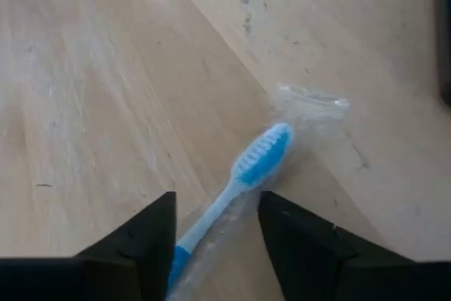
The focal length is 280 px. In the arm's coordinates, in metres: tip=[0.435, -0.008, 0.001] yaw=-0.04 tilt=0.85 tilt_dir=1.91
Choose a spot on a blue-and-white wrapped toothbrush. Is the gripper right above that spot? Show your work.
Blue-and-white wrapped toothbrush: at (245, 174)
Where the gripper would land: (218, 201)
Offset right in the picture: about 0.013 m
Offset up in the picture: about 0.007 m
Picture right, in the arm's axes = (cos(yaw), sin(yaw)) = (cos(-0.04), sin(-0.04)) = (0.999, -0.040)
Picture up, in the arm's axes = (-sin(yaw), cos(yaw)) = (0.040, 0.999)
Move = offset right * picture right + offset up * picture up = 0.013 * (0.999, -0.040) + 0.007 * (0.040, 0.999) = (0.013, 0.006) m
Goal = tip + move = (0.435, -0.008) + (0.013, 0.006) = (0.448, -0.002) m
Distance to move = sqrt(0.013^2 + 0.006^2) = 0.014 m
Lined up (within 0.02 m)? 0.014 < 0.02, so yes
